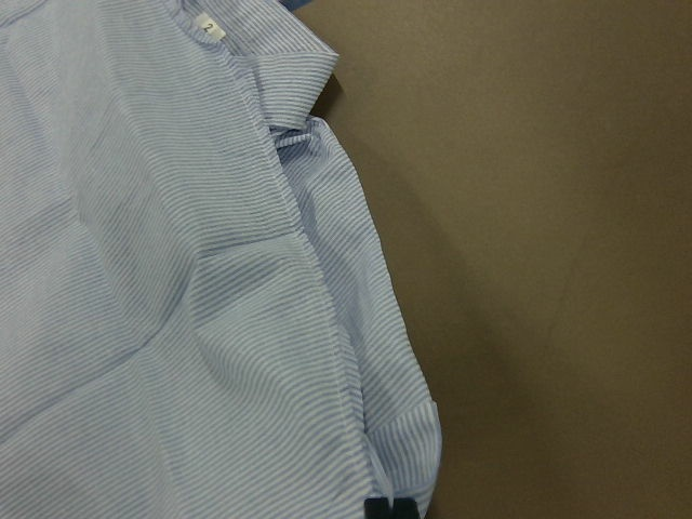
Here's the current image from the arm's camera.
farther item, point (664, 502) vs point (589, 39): point (589, 39)
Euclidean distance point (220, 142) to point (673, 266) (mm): 227
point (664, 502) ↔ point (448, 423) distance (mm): 96
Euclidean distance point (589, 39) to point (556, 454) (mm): 212
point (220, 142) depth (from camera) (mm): 253
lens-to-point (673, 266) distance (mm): 235
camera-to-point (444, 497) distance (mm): 233
